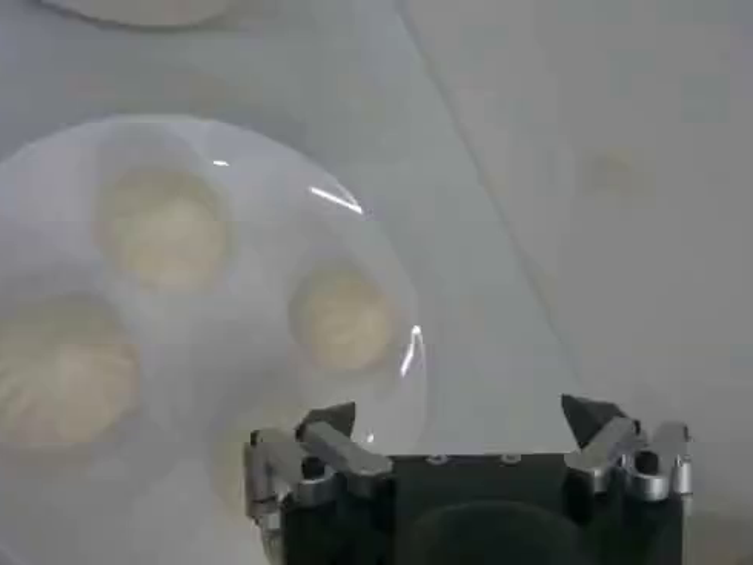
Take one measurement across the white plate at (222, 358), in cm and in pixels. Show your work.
True span ≈ 25.9 cm
Edge pixels: (185, 117), (185, 504)
Apparent span = 504 - 117 = 387 px
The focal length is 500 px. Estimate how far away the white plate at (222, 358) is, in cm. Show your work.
Distance from the camera = focal length × true span / apparent span = 500 × 25.9 / 387 = 33.5 cm
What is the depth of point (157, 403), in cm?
30.4
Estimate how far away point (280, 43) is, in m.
0.482
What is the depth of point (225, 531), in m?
0.299
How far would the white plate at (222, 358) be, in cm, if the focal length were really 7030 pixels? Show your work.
Distance from the camera = focal length × true span / apparent span = 7030 × 25.9 / 387 = 470.5 cm
